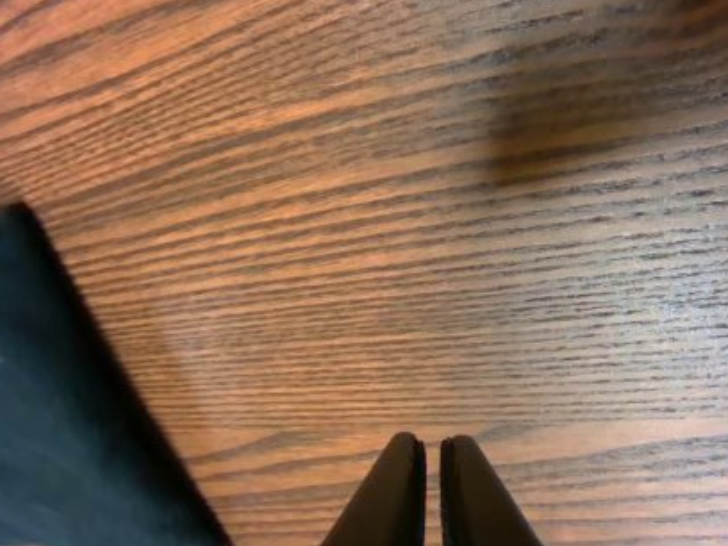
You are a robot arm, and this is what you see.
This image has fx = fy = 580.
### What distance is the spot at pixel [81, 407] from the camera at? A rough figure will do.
21 cm

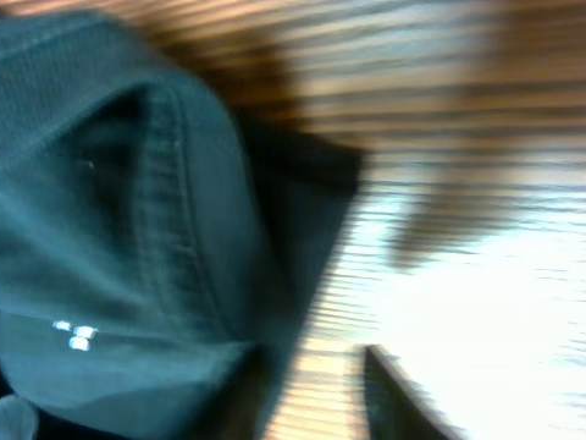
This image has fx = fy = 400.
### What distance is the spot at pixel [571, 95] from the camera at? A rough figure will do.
7 cm

